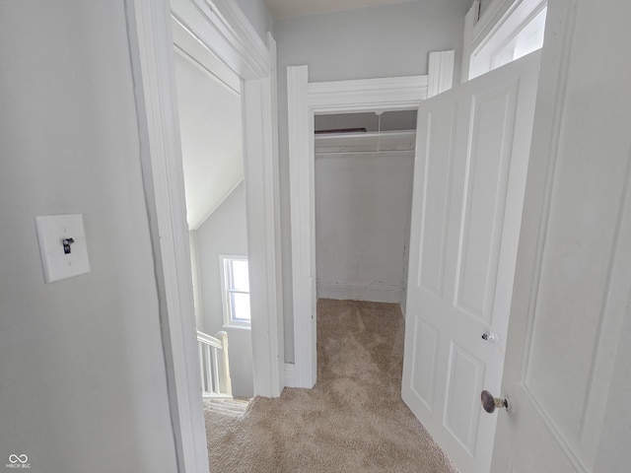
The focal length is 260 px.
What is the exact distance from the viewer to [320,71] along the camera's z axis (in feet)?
5.11

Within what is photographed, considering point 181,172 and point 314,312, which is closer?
point 181,172

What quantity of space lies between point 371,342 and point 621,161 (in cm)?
242

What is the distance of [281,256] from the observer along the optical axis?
1.74 metres

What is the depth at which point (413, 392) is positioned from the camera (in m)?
1.64

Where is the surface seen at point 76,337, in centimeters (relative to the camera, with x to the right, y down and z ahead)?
(-50, 21, 53)

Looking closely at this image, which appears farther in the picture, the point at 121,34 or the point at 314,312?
the point at 314,312

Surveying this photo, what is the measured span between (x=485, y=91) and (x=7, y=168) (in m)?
1.48

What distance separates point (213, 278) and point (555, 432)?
4.53 metres

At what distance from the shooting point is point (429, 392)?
4.91ft

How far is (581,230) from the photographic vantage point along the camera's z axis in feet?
1.54

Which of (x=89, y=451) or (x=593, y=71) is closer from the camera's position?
(x=593, y=71)

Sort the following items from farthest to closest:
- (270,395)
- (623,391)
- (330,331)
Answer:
(330,331) > (270,395) > (623,391)

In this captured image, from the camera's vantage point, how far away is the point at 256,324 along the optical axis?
168 centimetres

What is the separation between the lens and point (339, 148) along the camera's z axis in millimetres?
3283

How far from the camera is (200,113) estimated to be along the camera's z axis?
1.90 m

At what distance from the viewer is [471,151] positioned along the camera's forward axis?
1.15 metres

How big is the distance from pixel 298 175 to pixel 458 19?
122 centimetres

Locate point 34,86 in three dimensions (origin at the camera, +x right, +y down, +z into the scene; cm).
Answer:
(-50, -27, 45)

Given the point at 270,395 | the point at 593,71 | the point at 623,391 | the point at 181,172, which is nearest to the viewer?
the point at 623,391

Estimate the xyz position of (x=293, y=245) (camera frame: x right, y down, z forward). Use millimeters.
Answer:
(-148, 62, 1701)

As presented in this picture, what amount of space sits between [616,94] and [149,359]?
3.77 ft

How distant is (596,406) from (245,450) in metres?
1.60
